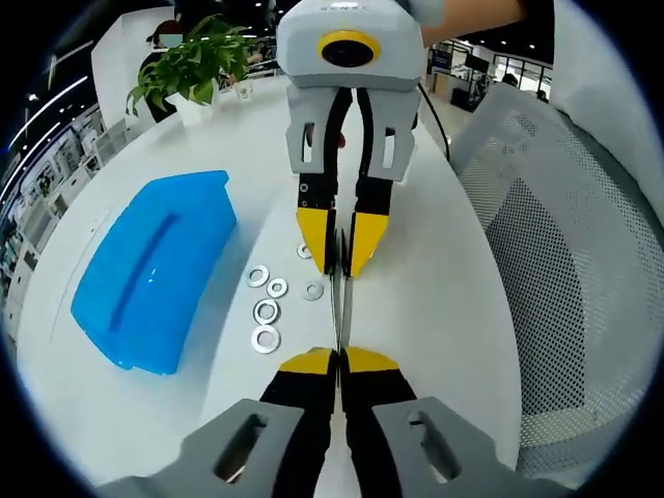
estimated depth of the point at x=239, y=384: 10.6 cm
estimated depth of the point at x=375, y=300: 14.4 cm
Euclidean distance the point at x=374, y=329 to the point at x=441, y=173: 22.1 cm
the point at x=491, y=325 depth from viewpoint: 12.5 cm
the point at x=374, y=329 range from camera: 13.1 cm
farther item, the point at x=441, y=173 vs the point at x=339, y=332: the point at x=441, y=173
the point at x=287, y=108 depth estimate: 45.6 cm
